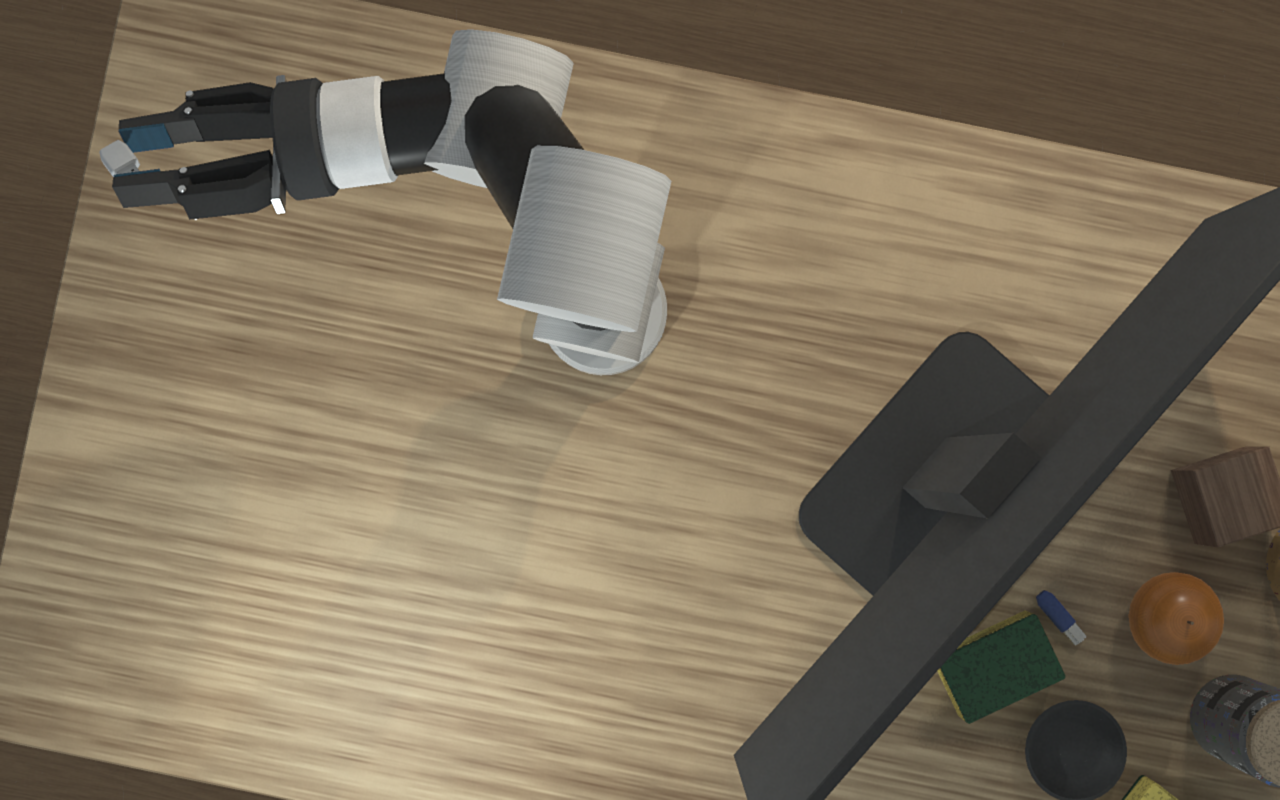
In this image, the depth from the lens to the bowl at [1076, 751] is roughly 4.9 ft.
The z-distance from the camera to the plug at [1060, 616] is 4.9 ft.
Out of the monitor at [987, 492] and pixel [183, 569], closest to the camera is the monitor at [987, 492].
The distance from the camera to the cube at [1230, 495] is 4.8 ft.
